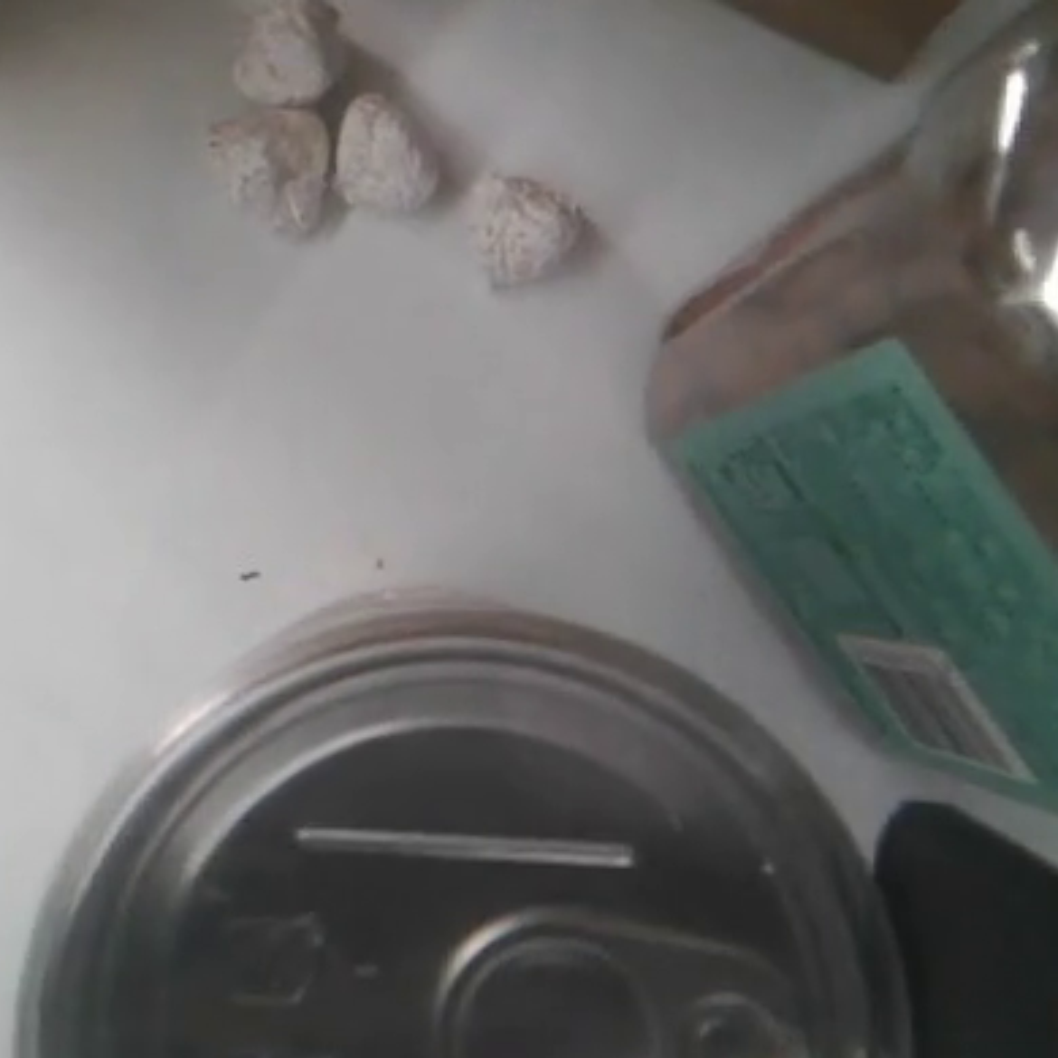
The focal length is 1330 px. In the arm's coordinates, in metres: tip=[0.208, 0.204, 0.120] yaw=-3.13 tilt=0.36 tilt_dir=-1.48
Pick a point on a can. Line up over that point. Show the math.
Can: at (465, 1005)
Where the gripper would land: (343, 944)
Offset right in the image ≈ 0.010 m
Offset up in the image ≈ 0.000 m
Image right, in the arm's axes = (cos(yaw), sin(yaw)) = (cos(-3.13), sin(-3.13)) = (-1.000, -0.012)
Image up, in the arm's axes = (-sin(yaw), cos(yaw)) = (0.012, -1.000)
Move = offset right × image right + offset up × image up = 0.010 × (-1.000, -0.012) + 0.000 × (0.012, -1.000) = (-0.010, 0.000) m
Goal = tip + move = (0.208, 0.204) + (-0.010, 0.000) = (0.198, 0.204) m
Length of the move = √((-0.010)² + 0.000²) = 0.010 m
Lined up already (within 0.02 m)? 0.010 < 0.02, so yes
